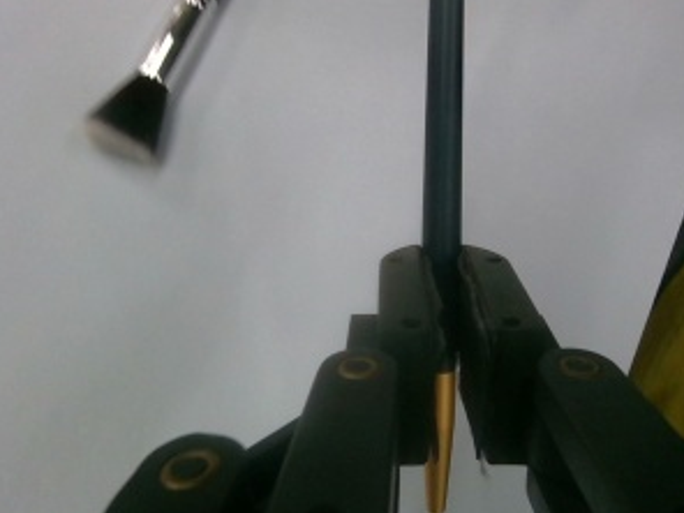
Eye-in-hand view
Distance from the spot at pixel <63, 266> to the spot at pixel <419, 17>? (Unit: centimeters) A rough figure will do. 18 cm
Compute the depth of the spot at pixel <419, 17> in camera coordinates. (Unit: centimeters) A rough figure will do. 23 cm
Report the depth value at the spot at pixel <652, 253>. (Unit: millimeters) 211 mm
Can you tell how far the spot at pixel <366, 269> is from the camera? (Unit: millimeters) 199 mm
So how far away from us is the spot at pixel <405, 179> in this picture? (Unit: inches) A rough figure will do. 8 in
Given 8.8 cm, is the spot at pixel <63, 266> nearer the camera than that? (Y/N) N
